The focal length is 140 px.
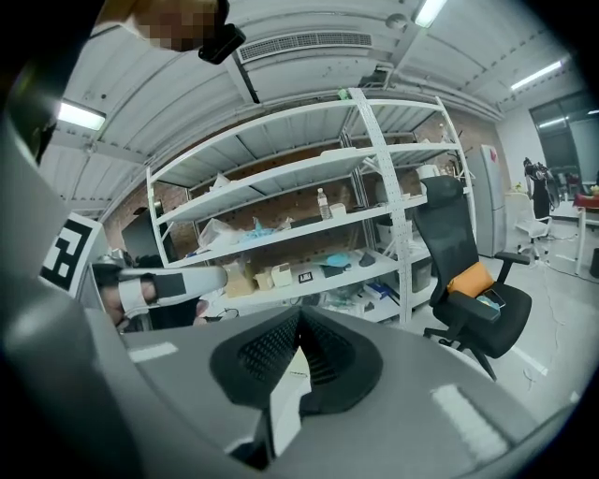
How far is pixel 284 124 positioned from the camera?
91.7 cm

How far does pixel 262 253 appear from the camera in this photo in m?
1.555

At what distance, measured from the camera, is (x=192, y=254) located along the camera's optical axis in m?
0.996

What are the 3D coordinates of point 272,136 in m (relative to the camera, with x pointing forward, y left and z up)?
(1.037, 0.238, 0.856)

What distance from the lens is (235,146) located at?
1001mm

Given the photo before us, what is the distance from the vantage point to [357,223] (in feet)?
4.770

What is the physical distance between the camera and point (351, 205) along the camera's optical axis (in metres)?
1.428

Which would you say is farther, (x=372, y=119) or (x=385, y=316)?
(x=385, y=316)

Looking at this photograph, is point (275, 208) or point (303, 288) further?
point (275, 208)

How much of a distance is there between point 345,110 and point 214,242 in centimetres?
146.8

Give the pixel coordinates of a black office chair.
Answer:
[507,323]

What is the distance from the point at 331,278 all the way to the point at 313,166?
0.770 m

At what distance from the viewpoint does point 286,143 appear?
4.001ft

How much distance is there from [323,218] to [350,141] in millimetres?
1022

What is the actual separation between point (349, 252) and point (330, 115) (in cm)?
126.2

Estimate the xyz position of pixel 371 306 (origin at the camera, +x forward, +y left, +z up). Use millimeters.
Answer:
(1059, -599, -595)

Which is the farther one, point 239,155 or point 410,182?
point 410,182

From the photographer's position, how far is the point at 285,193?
146.7cm
